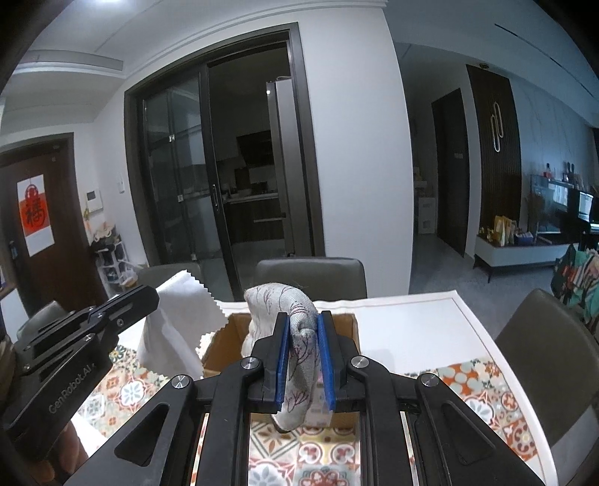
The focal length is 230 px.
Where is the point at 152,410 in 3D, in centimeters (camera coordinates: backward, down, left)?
(-5.0, 4.9, 4.8)

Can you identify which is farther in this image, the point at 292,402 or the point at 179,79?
the point at 179,79

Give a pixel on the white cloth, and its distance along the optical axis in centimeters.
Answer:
[176,310], 17.7 centimeters

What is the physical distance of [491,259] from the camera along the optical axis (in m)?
1.685

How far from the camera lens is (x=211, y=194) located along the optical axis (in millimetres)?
1528

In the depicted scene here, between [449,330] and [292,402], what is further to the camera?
[449,330]

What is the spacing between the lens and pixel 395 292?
60.66 inches

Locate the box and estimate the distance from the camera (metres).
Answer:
(221, 348), 0.358 metres

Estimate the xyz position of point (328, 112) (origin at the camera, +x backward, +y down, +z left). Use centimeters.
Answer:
(-115.0, -84.9, -15.2)

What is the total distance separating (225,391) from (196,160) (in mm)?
1785

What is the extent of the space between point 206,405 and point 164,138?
200.7cm

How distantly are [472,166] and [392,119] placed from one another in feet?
5.115

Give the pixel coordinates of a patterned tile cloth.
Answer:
(330, 449)

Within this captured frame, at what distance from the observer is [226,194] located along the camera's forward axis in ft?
11.710

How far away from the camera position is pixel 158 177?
5.122ft

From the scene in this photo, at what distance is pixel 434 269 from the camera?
2.215 meters

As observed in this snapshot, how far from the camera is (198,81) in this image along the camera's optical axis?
3.977 feet

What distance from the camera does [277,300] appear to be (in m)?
0.131

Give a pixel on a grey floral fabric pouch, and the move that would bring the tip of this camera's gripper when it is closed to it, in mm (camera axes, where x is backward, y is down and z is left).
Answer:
[300,337], offset (22, 2, 2)

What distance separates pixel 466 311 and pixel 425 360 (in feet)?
0.771

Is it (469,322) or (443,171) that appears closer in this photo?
(469,322)
